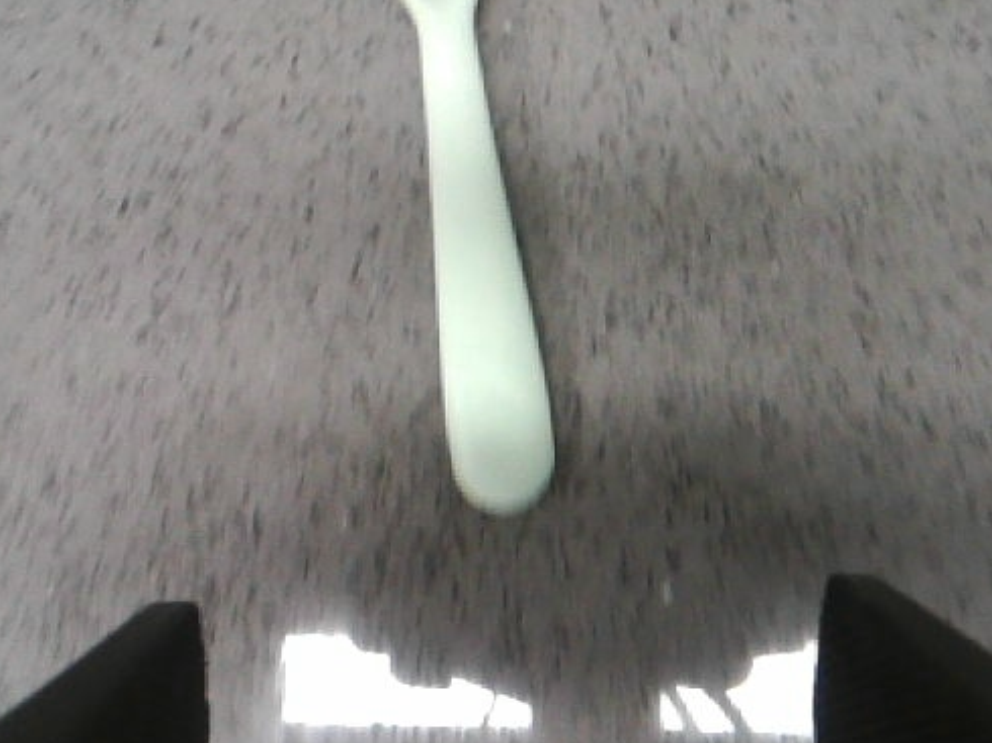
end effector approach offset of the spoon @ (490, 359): 9.8cm
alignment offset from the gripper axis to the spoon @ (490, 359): 0.2cm to the left, 0.3cm up
